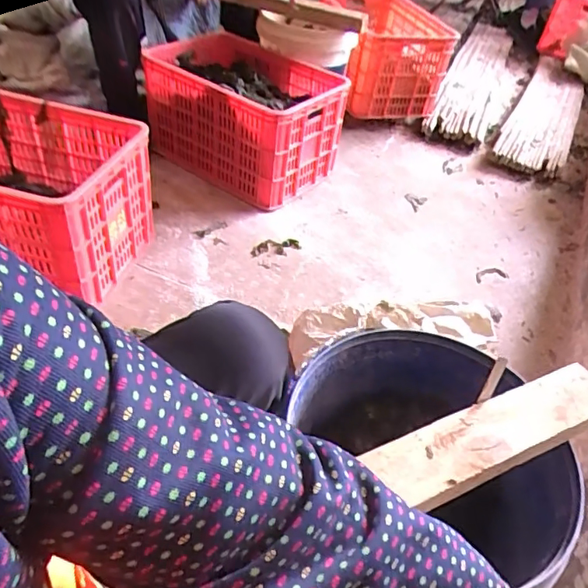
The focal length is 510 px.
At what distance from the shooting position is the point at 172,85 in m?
1.406

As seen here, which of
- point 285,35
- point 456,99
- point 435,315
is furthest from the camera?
point 456,99

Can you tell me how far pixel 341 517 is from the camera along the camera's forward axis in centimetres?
30.2

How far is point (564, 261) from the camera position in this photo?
1.485 metres

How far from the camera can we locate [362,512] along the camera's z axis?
1.037 feet

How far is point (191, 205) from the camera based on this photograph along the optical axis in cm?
147.0

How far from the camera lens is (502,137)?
198.0cm

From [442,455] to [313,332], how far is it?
0.512 metres

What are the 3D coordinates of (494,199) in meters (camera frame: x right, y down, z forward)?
(0.671, -0.316, 1.722)

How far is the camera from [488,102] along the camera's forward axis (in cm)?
213.4

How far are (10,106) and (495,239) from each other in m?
1.319

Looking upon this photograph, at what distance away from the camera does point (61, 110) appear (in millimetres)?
1167

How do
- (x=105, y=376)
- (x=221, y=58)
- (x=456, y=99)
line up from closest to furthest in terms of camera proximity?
(x=105, y=376)
(x=221, y=58)
(x=456, y=99)

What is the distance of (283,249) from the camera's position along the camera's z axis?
1343 millimetres

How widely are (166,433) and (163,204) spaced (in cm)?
132.7

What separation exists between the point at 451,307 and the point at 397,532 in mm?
883

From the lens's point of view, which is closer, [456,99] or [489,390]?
[489,390]

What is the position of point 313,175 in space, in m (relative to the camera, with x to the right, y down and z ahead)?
(0.058, -0.359, 1.557)

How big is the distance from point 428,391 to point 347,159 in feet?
3.980

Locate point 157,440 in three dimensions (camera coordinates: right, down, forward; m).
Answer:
(-0.063, 0.067, 0.236)

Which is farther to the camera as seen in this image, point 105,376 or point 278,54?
point 278,54

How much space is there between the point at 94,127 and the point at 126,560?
112.5 centimetres

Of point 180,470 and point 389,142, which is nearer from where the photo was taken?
point 180,470
